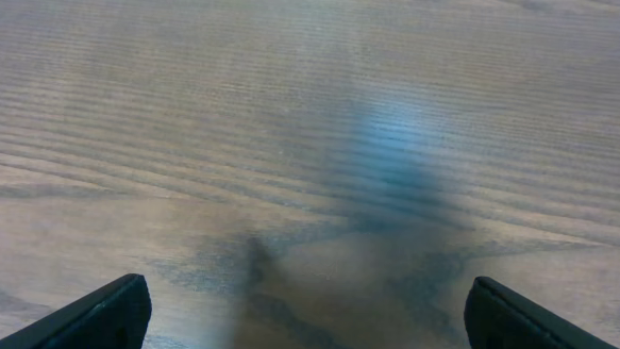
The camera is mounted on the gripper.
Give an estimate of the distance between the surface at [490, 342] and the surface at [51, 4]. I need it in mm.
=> 337
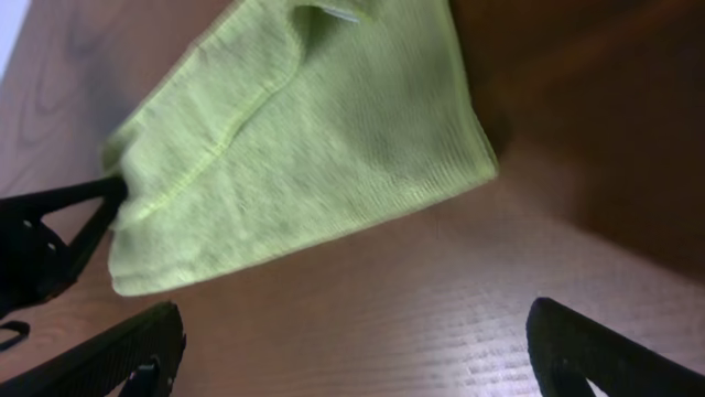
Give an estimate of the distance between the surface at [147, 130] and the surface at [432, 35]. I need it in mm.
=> 213
